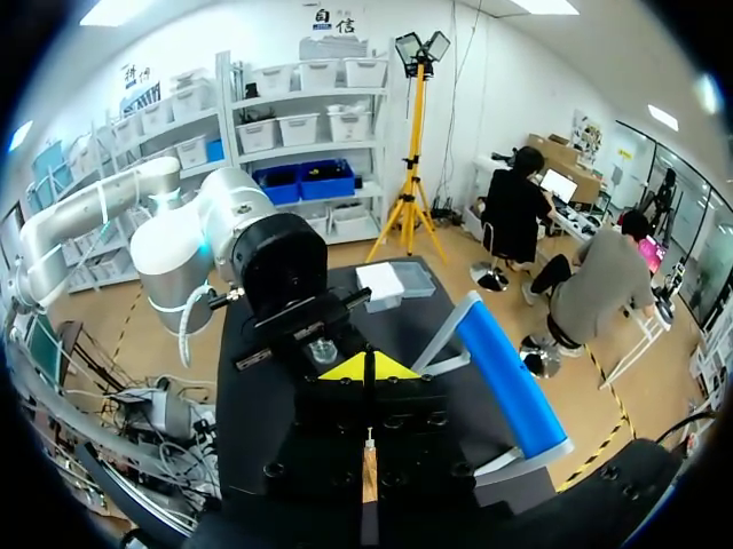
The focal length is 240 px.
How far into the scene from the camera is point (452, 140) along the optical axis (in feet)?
7.343

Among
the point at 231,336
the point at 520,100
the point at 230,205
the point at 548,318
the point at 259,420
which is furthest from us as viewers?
the point at 520,100

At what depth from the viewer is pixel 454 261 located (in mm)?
2159

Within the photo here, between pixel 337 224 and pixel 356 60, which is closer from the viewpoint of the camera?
pixel 356 60

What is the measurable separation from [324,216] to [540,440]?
2.042 metres

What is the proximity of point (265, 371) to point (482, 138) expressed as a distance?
291.8 cm

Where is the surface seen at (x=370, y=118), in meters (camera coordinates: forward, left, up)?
(1.865, 0.009, 1.327)

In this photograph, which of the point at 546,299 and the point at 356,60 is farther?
the point at 546,299

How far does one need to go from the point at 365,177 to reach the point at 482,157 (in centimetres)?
121.0

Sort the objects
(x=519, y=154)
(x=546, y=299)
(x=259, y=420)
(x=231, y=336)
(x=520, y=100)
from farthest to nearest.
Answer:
(x=520, y=100) → (x=546, y=299) → (x=519, y=154) → (x=231, y=336) → (x=259, y=420)

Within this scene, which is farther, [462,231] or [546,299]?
[462,231]

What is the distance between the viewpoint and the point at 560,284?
1.102 metres

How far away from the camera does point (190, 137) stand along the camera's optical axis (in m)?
1.431

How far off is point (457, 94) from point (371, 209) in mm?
1565

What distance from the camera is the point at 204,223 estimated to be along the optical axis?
235 mm

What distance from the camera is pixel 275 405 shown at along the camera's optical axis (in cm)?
45.3

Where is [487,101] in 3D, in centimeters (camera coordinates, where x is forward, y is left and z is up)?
(198.6, -128.3, 184.3)

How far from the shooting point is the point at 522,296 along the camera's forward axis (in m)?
1.769

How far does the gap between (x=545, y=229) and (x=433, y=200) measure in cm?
156.8

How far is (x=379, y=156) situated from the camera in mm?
1965

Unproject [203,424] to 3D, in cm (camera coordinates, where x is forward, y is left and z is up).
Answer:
(79.9, 85.0, -79.8)

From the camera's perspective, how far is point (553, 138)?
232.6 cm

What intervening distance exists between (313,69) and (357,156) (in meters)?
1.037
